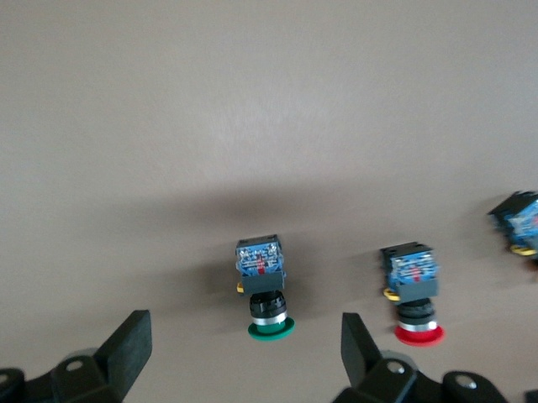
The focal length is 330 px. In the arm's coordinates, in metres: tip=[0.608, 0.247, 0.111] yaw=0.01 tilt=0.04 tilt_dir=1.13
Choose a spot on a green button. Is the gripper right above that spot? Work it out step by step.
Green button: pixel (269, 290)
Spot straight below the gripper: (254, 269)
Error right in the picture ≈ 0.012 m
Error up in the picture ≈ -0.016 m
Picture right, in the arm's axes = (cos(yaw), sin(yaw)) = (cos(0.01), sin(0.01)) = (1.000, 0.010)
Picture up, in the arm's axes = (-sin(yaw), cos(yaw)) = (-0.010, 1.000)
Move = error right * picture right + error up * picture up = 0.012 * (1.000, 0.010) + (-0.016) * (-0.010, 1.000) = (0.012, -0.016) m
New position = tip + move = (0.608, 0.247) + (0.012, -0.016) = (0.620, 0.231) m
Length of the move = sqrt(0.012^2 + (-0.016)^2) = 0.02000 m
Lined up (within 0.02 m)? 0.02000 >= 0.02, so no
